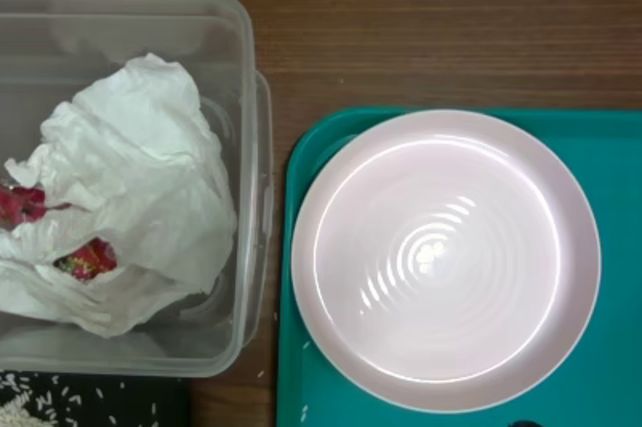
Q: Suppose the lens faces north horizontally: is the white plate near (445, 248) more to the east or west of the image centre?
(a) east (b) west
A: a
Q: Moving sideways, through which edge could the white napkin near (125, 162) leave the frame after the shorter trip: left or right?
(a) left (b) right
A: a
